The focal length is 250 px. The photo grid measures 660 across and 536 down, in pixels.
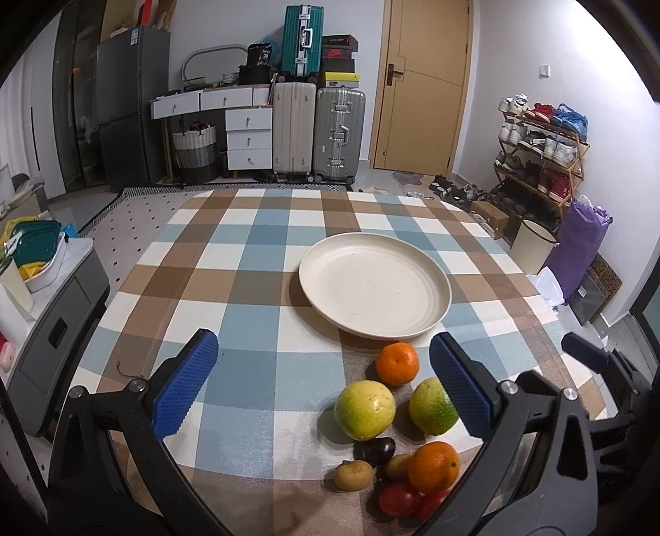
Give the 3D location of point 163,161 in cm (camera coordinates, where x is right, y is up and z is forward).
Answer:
(-143.0, 86.7, 182.7)

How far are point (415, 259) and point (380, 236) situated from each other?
0.066m

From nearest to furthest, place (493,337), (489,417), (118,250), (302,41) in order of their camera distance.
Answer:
(489,417) → (493,337) → (118,250) → (302,41)

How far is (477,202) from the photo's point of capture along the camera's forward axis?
148.2 cm

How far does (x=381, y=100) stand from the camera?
2.002 metres

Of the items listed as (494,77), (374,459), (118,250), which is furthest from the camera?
(494,77)

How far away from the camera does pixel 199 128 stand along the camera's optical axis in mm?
1659

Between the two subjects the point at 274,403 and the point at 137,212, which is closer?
the point at 274,403

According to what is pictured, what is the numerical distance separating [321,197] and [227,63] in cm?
200.9

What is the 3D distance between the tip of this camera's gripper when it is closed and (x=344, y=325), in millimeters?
124

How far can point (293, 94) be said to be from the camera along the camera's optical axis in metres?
1.512

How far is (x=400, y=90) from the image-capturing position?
6.359 ft

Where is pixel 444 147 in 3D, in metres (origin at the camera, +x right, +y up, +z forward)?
(1.294, 1.178, 2.306)

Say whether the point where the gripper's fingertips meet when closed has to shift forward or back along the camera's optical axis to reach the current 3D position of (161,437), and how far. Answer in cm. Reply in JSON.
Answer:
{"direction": "back", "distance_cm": 8.0}

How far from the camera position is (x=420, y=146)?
230.1 centimetres

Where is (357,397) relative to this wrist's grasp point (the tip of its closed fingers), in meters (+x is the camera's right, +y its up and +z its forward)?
(0.026, -0.070, 0.038)

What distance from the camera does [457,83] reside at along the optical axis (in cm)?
185.9

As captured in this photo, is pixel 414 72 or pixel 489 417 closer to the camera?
pixel 489 417

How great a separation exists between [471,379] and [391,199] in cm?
57.4

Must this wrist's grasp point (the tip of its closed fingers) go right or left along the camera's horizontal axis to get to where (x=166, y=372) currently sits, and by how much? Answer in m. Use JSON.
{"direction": "left", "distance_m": 0.055}

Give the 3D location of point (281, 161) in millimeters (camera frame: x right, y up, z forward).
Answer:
(-319, 738, 1824)

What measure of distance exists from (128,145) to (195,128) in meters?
0.630

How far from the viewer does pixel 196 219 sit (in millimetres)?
457

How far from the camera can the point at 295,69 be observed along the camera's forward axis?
4.690ft

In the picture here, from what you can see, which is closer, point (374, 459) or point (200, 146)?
point (374, 459)

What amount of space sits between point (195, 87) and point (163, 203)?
0.927 metres

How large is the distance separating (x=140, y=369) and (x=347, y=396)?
0.706 ft
